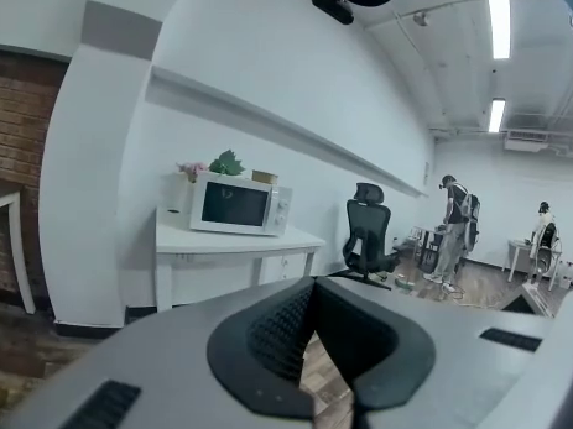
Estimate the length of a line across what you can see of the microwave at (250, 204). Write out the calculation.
Actual size: about 42.6 cm
Endpoints: (192, 200), (288, 208)
Size in the image = sqrt((288 - 192)^2 + (208 - 200)^2) = 96 px
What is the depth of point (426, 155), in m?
3.87
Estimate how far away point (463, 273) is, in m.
2.78
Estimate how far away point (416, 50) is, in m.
1.83
